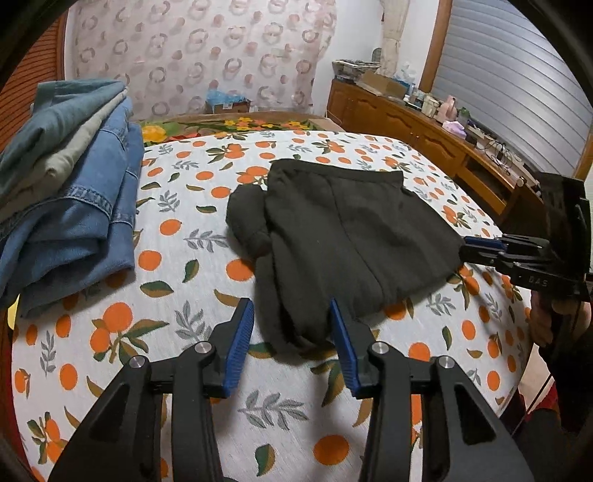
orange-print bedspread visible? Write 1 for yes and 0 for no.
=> 1
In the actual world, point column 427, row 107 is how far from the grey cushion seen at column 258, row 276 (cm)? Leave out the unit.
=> no grey cushion in this image
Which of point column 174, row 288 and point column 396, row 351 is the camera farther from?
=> point column 174, row 288
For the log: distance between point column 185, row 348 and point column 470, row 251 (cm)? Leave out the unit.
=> 26.3
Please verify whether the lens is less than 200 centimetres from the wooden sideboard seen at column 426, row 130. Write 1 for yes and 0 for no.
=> 1
